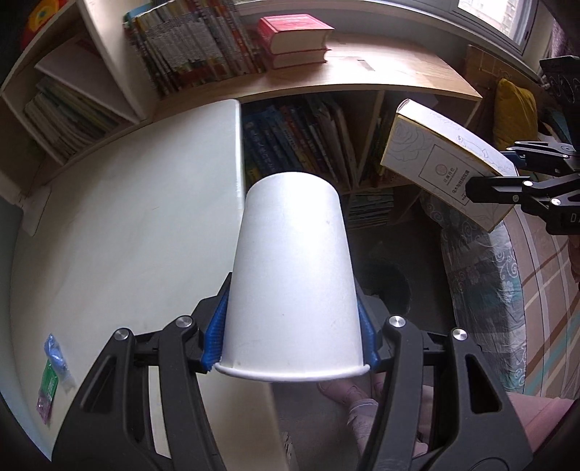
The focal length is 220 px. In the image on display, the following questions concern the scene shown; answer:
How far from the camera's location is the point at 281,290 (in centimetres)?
7.1

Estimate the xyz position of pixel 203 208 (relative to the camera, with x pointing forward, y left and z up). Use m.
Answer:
(0.206, 0.085, 0.019)

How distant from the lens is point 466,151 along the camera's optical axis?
106 millimetres

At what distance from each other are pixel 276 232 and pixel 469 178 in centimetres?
13.3

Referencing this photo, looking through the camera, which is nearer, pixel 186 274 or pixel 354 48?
pixel 186 274

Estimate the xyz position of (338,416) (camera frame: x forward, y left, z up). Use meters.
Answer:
(0.670, -0.201, -0.796)

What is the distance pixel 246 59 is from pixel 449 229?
0.839 meters

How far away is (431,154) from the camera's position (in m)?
0.124

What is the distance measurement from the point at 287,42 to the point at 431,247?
1.035m

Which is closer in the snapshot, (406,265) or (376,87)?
(376,87)

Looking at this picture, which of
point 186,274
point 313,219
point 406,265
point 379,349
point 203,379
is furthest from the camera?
point 406,265

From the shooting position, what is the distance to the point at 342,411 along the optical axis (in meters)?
0.679

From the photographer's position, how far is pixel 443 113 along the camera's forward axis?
466 mm

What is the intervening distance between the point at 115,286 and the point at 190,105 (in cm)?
29.0

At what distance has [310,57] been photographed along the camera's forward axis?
31.6 cm

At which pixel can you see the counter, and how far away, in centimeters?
(127, 225), 20.5 centimeters

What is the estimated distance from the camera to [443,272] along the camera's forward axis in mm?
878

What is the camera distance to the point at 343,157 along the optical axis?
0.489 m
